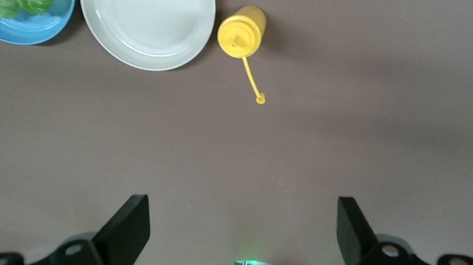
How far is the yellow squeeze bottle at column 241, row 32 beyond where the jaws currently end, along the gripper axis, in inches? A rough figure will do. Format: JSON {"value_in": 8}
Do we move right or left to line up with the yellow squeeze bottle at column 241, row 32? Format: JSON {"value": "left"}
